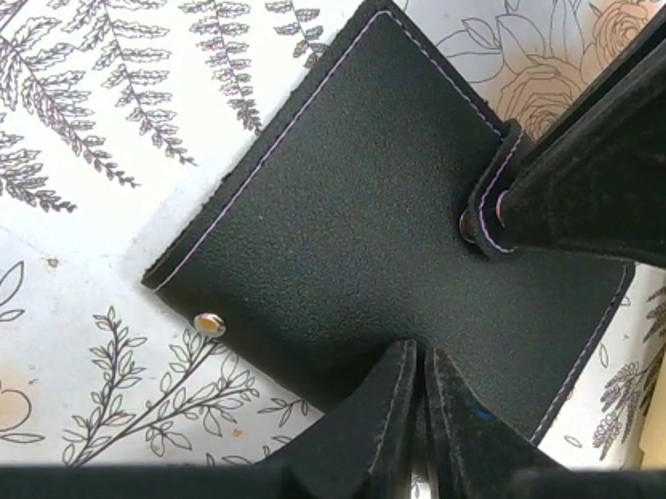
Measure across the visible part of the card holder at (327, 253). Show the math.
Real size ≈ 8.1 cm
Edge pixels: (307, 399), (521, 132)
Size in pixels = sqrt((521 - 307)^2 + (399 - 132)^2) = 342 px
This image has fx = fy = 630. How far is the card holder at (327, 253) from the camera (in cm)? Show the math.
Distance = focal length * real size / size in pixels = 630 * 8.1 / 342 = 14.9 cm
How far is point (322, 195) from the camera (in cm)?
13.7
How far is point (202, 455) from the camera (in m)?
0.143
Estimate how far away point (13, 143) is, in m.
0.121
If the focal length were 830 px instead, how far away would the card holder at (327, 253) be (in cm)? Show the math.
Distance = focal length * real size / size in pixels = 830 * 8.1 / 342 = 19.7 cm
